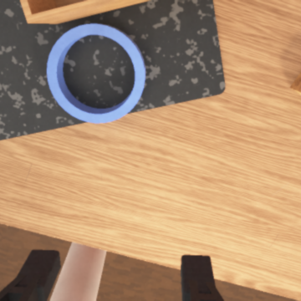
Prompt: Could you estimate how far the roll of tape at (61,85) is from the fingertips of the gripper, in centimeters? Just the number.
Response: 26

